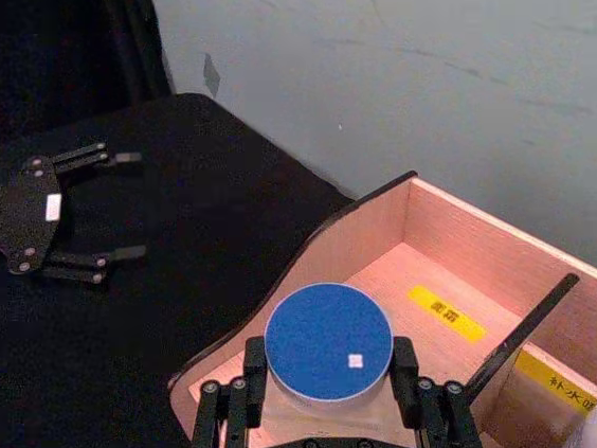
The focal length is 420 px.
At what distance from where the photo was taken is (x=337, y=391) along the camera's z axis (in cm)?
13.9

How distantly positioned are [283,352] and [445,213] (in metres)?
0.152

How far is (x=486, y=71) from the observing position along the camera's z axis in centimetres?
28.2

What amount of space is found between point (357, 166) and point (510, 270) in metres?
0.251

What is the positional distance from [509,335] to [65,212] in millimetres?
270

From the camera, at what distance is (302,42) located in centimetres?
44.7

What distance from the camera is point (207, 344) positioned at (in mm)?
343

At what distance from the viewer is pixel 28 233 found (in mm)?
260

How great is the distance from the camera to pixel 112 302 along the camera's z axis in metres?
0.384

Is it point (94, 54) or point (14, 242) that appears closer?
point (14, 242)

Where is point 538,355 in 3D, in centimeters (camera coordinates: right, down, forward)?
(10.4, 5.7, 17.7)

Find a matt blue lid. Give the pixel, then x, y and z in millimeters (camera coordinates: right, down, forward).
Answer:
(328, 341), at (11, 42, 148)

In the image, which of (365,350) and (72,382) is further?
(72,382)

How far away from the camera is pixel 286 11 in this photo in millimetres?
447

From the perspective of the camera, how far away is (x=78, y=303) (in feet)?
1.266

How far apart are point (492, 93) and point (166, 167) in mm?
418

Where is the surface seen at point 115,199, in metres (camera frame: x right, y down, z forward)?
(-0.223, -0.030, 0.514)

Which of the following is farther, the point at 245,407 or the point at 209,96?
the point at 209,96
